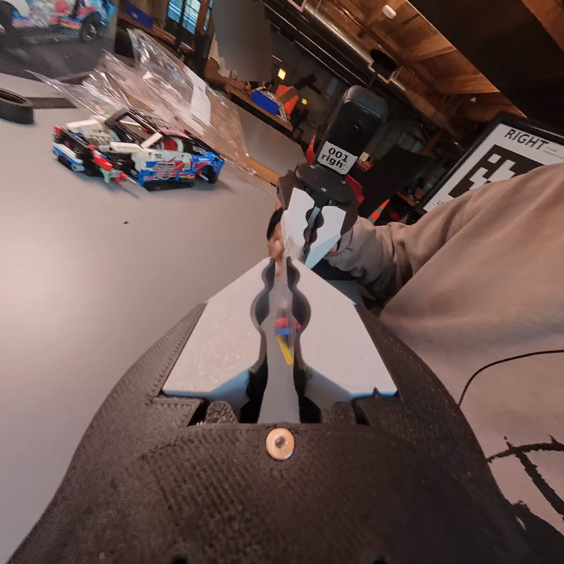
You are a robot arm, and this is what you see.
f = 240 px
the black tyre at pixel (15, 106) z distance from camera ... 293 mm
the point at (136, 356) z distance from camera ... 175 mm
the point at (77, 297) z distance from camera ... 184 mm
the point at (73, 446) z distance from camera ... 127 mm
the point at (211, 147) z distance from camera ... 506 mm
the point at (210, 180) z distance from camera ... 467 mm
